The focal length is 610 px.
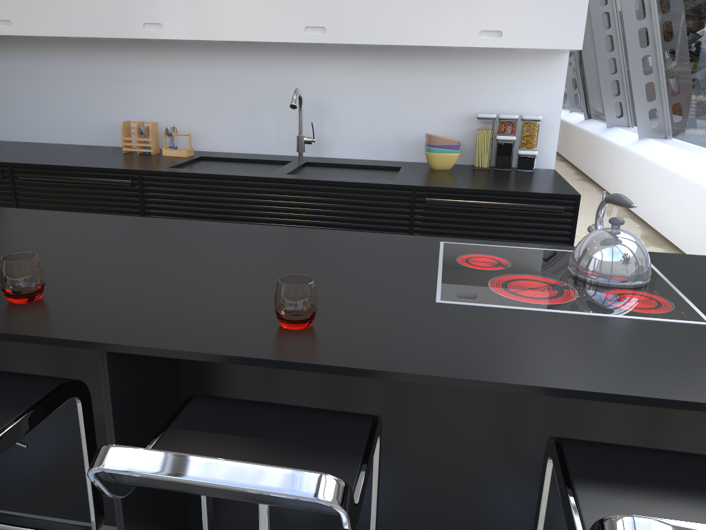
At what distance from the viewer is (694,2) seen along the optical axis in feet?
18.1

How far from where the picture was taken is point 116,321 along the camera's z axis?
1337mm

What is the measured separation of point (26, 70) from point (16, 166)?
1040mm

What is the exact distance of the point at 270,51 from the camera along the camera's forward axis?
12.2 feet

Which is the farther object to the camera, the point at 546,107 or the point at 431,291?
the point at 546,107

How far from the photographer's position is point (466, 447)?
60.7 inches

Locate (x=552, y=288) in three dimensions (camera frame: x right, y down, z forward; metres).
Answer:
(0.53, 0.06, 1.62)

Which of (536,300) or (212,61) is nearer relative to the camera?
(536,300)

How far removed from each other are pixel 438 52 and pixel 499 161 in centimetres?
73

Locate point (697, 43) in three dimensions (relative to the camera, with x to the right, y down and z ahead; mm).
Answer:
(3170, -2040, 5627)

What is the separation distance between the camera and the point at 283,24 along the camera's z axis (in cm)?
333

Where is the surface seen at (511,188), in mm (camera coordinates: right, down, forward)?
(780, -374, 3003)

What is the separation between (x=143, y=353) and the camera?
1.22m

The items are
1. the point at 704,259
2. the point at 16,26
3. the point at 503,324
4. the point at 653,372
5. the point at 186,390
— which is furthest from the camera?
the point at 16,26

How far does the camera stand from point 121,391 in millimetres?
1313

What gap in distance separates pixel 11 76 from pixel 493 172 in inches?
125

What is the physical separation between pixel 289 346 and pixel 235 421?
7.1 inches

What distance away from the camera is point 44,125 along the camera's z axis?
4091 millimetres

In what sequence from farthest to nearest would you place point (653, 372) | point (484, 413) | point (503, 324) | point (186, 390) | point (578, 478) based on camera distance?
point (186, 390) > point (484, 413) > point (503, 324) > point (653, 372) > point (578, 478)

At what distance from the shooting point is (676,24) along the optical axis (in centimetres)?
604

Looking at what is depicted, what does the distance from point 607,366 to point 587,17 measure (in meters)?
9.67

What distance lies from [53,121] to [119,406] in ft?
11.1

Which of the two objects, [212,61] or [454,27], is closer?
[454,27]
